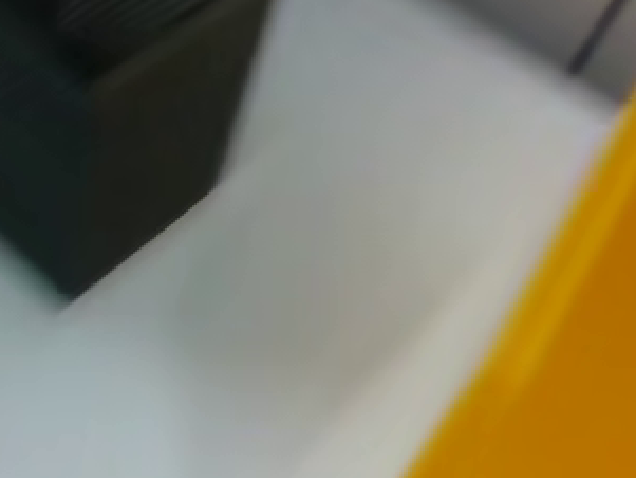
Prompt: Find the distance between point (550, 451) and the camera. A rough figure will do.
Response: 38 cm

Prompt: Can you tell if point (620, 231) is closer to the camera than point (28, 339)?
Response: nope

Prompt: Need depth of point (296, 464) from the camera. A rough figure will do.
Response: 35 cm

